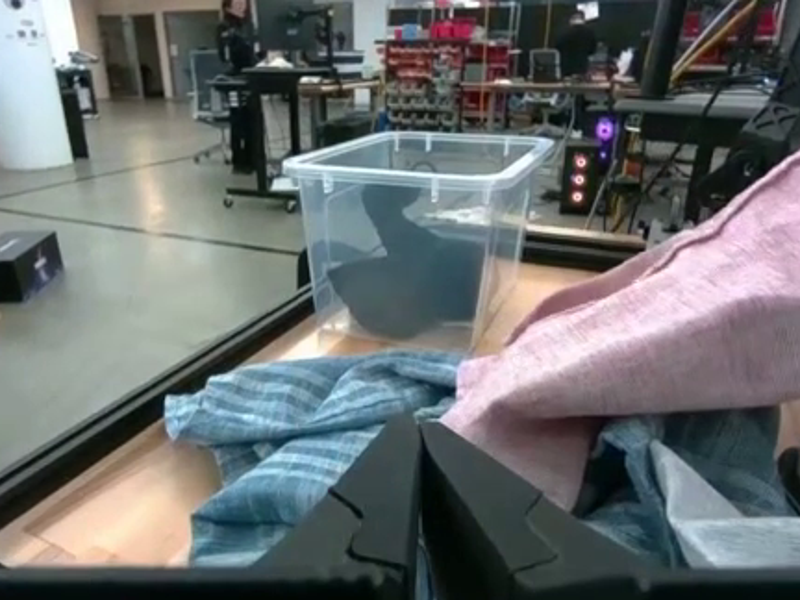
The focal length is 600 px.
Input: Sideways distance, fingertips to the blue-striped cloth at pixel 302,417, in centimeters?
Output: 4.7 centimeters to the left to line up with the blue-striped cloth at pixel 302,417.
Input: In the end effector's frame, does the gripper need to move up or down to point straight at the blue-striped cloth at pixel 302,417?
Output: To aim directly at the blue-striped cloth at pixel 302,417, the end effector must shift, in its own frame, down.
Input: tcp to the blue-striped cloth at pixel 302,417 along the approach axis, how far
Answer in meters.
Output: 0.229 meters forward.
